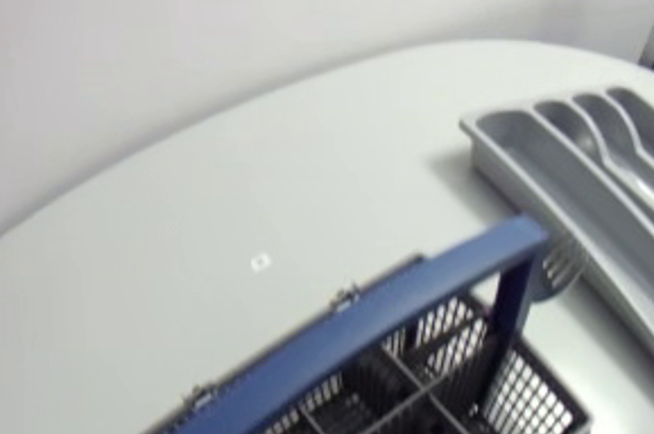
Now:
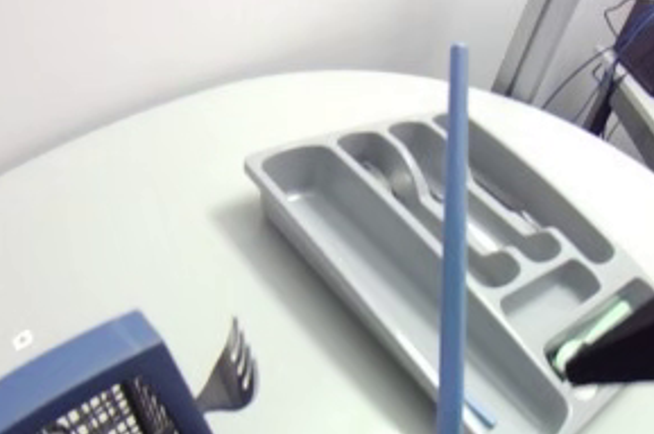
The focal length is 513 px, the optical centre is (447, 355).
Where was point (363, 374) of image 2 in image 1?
[572, 299]
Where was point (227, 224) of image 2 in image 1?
[441, 172]
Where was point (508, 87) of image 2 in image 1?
[653, 61]
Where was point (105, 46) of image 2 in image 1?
[300, 11]
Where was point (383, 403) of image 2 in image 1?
[589, 323]
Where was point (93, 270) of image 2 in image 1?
[325, 205]
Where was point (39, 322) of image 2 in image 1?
[278, 246]
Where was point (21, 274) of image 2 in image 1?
[249, 206]
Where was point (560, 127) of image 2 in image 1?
out of view
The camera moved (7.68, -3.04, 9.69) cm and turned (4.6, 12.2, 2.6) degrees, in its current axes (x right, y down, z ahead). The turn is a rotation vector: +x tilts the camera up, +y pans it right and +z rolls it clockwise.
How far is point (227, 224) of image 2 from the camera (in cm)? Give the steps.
Same point in image 1: (441, 172)
Lens distortion: too large to triangulate
Estimated depth: about 43.5 cm
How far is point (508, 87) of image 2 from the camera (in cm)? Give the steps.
Same point in image 1: (653, 61)
Lens distortion: too large to triangulate
Estimated depth: about 77.4 cm
